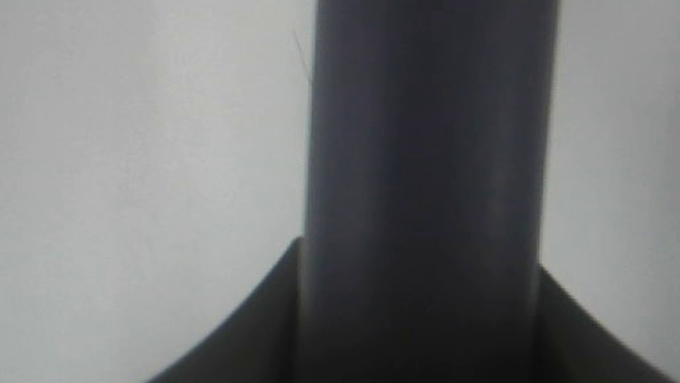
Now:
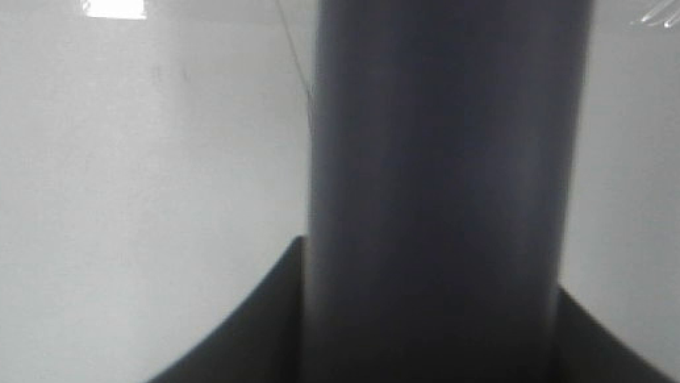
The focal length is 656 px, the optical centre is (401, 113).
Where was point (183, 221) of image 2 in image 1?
out of view
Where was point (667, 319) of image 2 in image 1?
[618, 37]
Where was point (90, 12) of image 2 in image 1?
out of view
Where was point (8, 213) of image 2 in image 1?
out of view
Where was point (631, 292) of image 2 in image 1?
[590, 11]
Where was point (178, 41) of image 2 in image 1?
out of view
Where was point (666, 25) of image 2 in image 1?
out of view
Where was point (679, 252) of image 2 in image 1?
out of view
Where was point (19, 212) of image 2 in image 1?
out of view
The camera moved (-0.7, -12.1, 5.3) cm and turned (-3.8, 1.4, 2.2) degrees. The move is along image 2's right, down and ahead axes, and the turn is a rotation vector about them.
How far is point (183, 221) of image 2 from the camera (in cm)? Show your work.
Match in image 1: out of view, so can't triangulate
Depth by eye ~ 19.1 cm
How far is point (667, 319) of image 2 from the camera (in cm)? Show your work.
Match in image 1: (618, 37)
Lens distortion: small
Without the rotation = (618, 37) rotated by (3.8, -1.4, -2.2) degrees = (599, -15)
Shift in y = -15 - 319 = -334 px
Pixels from centre = -15 - 113 = -128 px
Depth = (focal length * move down - pixels from centre * move ahead) / shift = (656 * (-12.1) - (-128) * 5.3) / (-334) = (-7937.6 - (-678.4)) / (-334) = -7259.2 / (-334) = 21.7 cm
